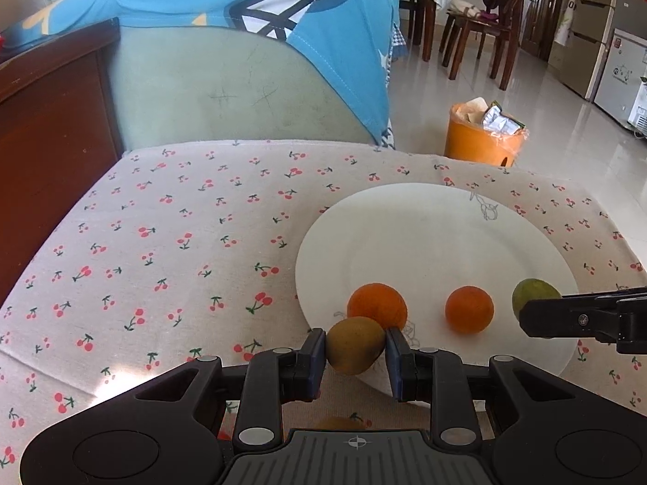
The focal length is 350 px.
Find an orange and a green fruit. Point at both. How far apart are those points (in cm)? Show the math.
Orange: at (379, 303), depth ≈ 16.7 cm
Green fruit: at (528, 290), depth ≈ 17.0 cm
Gap in the image plane ≈ 8.1 cm
Depth gap = 17.0 - 16.7 = 0.3 cm
Total distance = sqrt(gap in the image plane^2 + depth gap^2) = sqrt(8.1^2 + 0.3^2) = 8.1 cm
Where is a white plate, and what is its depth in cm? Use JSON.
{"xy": [426, 240], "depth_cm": 26.7}
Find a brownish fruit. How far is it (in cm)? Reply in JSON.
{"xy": [356, 340], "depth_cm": 14.0}
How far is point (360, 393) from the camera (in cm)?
17.8
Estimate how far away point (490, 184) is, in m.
0.347
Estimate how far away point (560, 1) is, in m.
2.887
